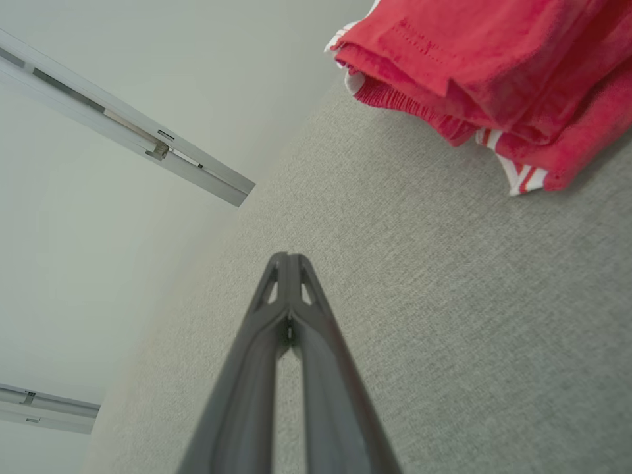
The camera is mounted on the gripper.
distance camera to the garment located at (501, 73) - 4.4 inches.
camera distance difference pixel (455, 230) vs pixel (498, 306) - 1.1 inches.
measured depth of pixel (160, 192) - 22.5 inches.
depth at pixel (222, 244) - 16.1 inches.
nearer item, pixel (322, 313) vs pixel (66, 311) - Pixel (322, 313).
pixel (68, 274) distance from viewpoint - 22.0 inches.
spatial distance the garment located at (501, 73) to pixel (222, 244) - 14.0 inches.
